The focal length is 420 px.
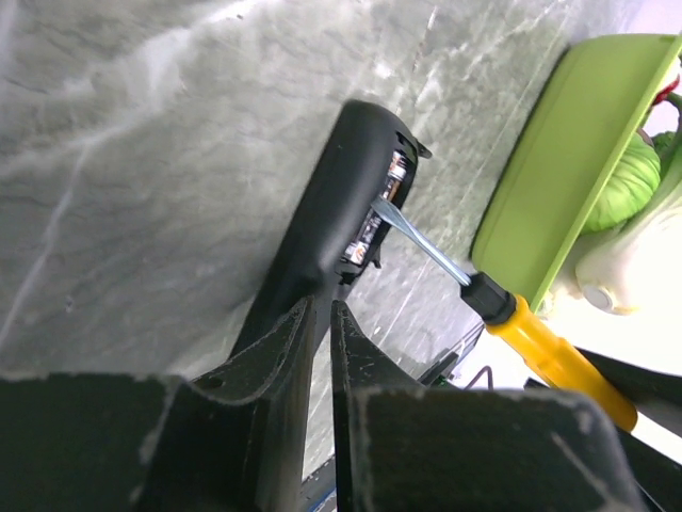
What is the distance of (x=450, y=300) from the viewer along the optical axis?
0.452 meters

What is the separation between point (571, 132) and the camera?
33.4 centimetres

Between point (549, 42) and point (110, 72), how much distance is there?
0.332m

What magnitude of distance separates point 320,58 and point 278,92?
0.063ft

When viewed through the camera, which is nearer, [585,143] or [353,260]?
[353,260]

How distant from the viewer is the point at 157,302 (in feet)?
0.395

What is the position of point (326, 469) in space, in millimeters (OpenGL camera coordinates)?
(-11, -182, -358)

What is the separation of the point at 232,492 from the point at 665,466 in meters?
0.152

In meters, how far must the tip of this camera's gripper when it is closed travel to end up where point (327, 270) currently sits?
0.014

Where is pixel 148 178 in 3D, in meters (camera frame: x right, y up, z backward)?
(-0.046, 0.019, -0.100)

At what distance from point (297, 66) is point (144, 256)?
70 millimetres

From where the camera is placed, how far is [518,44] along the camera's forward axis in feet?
0.858

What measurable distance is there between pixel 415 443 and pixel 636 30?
0.832 metres

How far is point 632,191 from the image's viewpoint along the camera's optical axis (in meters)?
0.324

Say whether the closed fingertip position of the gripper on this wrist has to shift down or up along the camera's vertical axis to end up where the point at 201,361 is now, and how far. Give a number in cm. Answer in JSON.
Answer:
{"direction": "down", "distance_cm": 1.9}

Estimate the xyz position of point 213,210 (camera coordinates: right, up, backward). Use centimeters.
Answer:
(-3.7, 1.4, -12.2)

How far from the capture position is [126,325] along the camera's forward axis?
0.378 ft

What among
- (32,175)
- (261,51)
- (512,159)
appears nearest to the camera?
(32,175)

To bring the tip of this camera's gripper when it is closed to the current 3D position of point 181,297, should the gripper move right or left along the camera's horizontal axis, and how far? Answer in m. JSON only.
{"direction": "left", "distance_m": 0.043}

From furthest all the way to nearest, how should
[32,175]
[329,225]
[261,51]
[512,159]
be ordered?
[512,159] → [329,225] → [261,51] → [32,175]

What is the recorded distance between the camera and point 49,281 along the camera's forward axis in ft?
0.302

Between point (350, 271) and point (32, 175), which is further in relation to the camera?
point (350, 271)

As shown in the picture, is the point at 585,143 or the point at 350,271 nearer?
the point at 350,271

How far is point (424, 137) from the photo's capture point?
21.3 cm

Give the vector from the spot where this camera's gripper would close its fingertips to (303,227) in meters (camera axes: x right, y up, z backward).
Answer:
(-0.007, 0.029, -0.002)

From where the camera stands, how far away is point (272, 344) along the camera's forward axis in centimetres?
10.0

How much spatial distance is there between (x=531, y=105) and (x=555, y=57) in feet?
0.139
